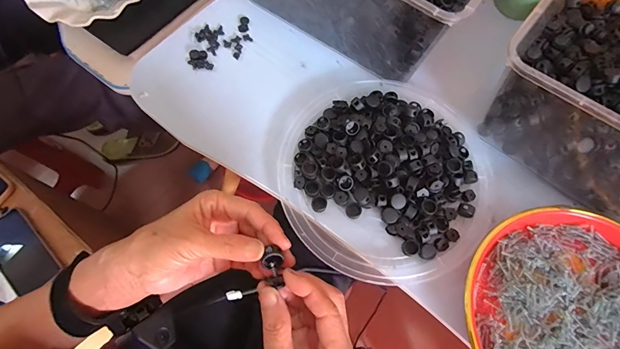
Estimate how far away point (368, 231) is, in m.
0.38
